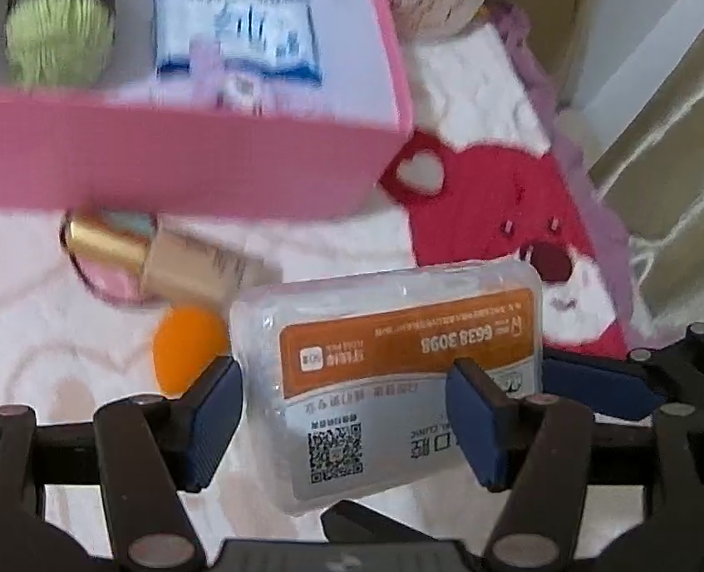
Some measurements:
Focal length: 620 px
range to the point at column 56, row 22:
30 centimeters
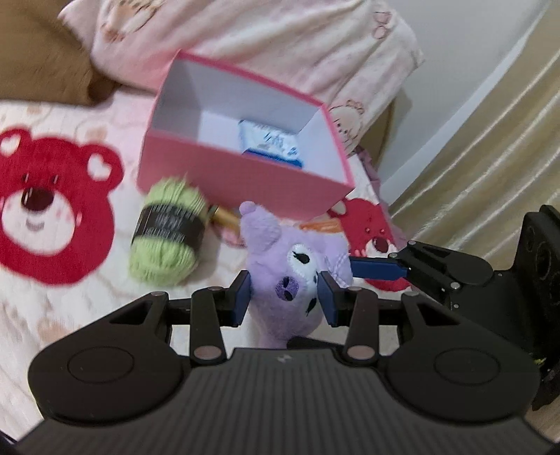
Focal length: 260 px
range to the point at column 498, row 128:
52 centimeters
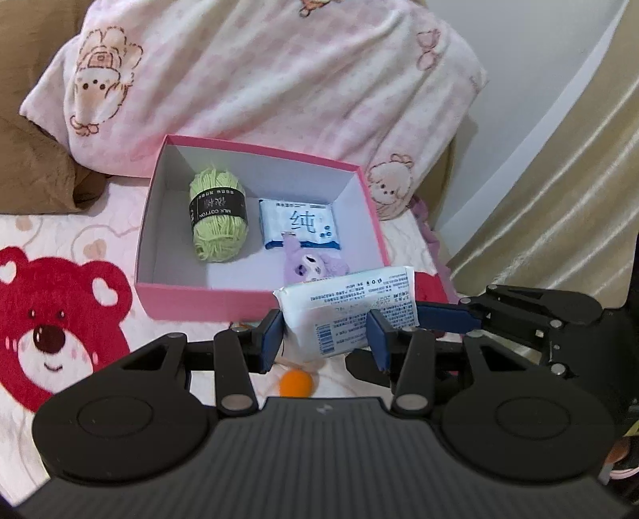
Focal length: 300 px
range to the point at column 183, row 103:
31 centimeters
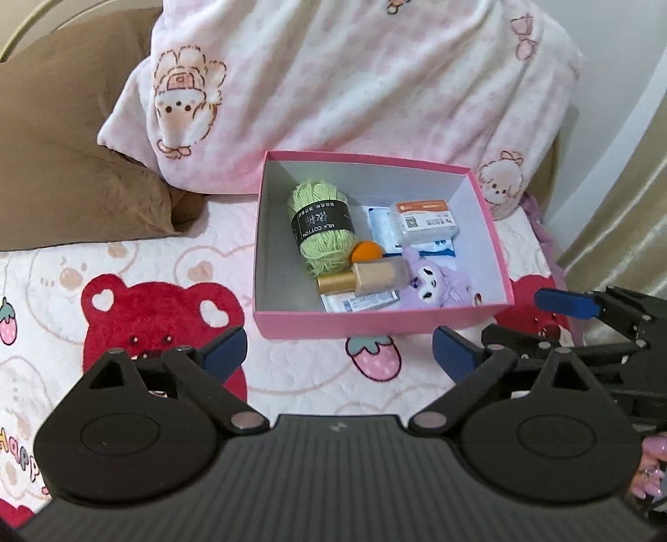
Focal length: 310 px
range to the point at column 582, row 303:
17 centimeters
